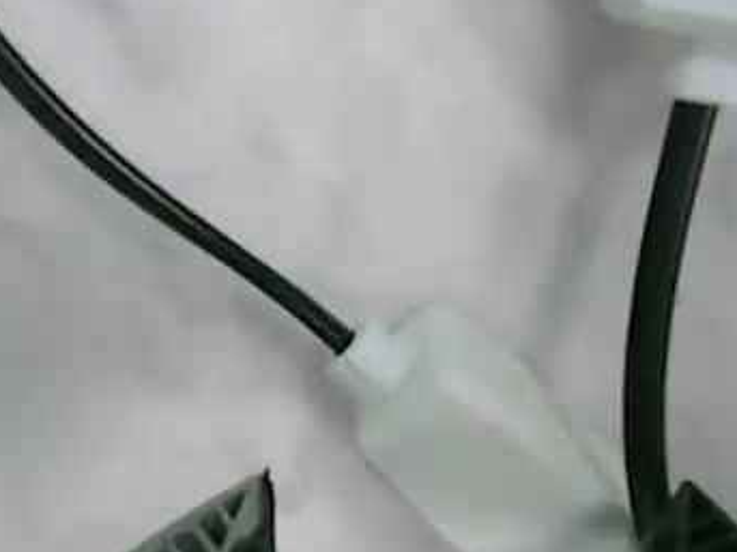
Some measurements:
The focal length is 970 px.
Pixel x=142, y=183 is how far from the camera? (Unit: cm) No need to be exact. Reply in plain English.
The distance from the camera to pixel x=142, y=183 is 14 cm.
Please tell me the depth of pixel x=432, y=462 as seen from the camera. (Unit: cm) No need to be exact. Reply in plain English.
Relative to the camera, pixel x=432, y=462 sits at a depth of 15 cm.
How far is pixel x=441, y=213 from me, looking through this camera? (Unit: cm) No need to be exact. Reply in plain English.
Seen from the camera, pixel x=441, y=213 lies at a depth of 14 cm.
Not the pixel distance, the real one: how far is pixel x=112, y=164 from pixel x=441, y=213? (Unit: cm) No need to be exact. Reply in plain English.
Measured point to point, pixel x=112, y=164 and pixel x=441, y=213 are 5 cm apart.
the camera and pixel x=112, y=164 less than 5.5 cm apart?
No.
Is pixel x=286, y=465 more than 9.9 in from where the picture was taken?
No.
